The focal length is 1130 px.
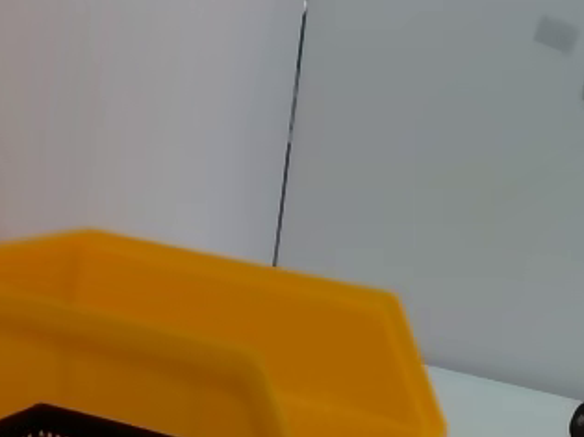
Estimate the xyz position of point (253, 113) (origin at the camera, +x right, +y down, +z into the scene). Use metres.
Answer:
(-0.029, -0.079, 0.851)

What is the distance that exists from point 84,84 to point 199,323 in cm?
17.5

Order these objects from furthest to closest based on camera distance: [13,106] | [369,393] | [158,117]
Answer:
[158,117] > [13,106] > [369,393]

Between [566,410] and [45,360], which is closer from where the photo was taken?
[45,360]

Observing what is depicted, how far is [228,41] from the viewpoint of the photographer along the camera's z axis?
79.7 centimetres

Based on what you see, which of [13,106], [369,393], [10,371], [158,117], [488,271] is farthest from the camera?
[488,271]

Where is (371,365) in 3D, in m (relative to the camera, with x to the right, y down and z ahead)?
(0.038, 0.070, 0.534)

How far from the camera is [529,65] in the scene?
824 millimetres

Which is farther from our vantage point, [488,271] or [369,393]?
[488,271]

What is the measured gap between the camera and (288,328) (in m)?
0.55

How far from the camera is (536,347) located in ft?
2.76

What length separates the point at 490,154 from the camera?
842mm

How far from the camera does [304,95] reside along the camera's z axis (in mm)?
898

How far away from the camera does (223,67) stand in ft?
2.62

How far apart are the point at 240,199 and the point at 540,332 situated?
24.8 cm

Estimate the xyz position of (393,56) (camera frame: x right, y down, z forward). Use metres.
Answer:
(0.078, -0.125, 0.864)

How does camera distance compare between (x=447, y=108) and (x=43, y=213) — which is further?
(x=447, y=108)

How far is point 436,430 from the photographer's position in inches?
20.63

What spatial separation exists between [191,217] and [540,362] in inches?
11.12

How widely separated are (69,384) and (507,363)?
18.38 inches

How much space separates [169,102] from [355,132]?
0.19m

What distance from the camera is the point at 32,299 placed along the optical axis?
1.514ft

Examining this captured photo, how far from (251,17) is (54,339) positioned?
41.5 centimetres
